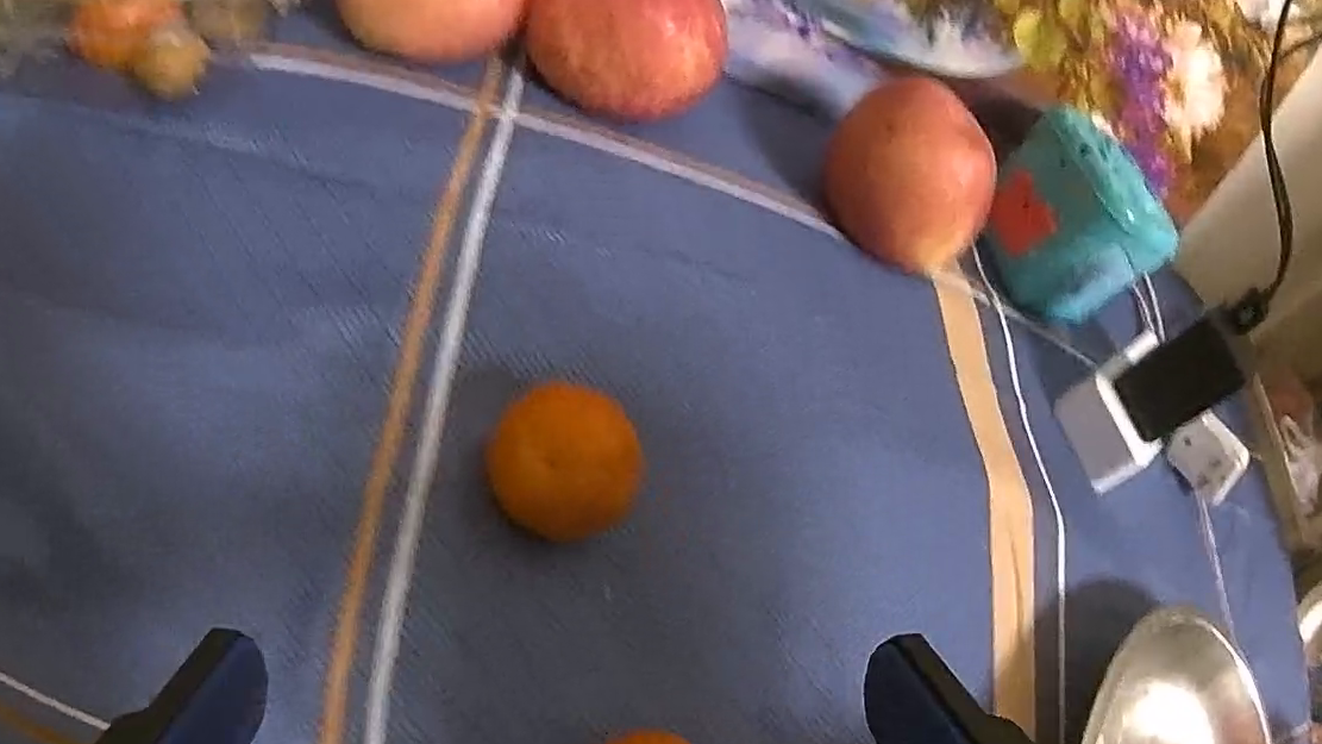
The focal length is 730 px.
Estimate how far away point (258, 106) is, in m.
0.215
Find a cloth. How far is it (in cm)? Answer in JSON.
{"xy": [62, 375], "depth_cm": 15.7}
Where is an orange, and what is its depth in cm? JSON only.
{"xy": [564, 450], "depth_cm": 16.3}
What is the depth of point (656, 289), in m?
0.228
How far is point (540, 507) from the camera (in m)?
0.166
